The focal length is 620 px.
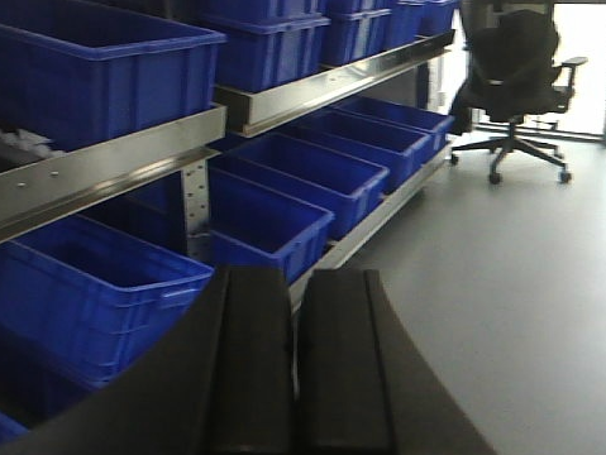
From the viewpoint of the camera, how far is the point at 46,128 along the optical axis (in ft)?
3.397

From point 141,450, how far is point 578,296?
218.3 centimetres

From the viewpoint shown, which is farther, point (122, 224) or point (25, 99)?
point (122, 224)

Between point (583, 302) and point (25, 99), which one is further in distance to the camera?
point (583, 302)

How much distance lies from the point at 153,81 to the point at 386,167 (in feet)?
4.574

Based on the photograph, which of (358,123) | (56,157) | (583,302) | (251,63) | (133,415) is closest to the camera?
(133,415)

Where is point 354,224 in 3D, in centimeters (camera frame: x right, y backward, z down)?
(16.6, -201.6, -1.1)

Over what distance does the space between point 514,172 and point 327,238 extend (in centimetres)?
163.6

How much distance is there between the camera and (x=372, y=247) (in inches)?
94.08

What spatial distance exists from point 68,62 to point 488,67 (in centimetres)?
253.8

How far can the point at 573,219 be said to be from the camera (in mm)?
2643

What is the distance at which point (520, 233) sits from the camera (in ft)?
8.260

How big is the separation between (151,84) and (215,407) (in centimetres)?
106.7

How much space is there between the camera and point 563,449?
1425 mm

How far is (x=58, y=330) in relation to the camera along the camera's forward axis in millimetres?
1125

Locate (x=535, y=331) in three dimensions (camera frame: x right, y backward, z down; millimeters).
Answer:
(663, -1861, 295)

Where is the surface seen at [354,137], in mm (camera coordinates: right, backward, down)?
(224, -2677, -390)

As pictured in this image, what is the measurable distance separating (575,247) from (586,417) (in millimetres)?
1020

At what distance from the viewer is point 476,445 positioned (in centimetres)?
7.7

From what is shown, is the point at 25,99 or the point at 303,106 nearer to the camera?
the point at 25,99

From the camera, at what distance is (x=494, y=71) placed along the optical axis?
10.083 feet

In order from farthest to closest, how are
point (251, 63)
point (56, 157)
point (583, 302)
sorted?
1. point (583, 302)
2. point (251, 63)
3. point (56, 157)

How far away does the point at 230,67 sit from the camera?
141.7cm
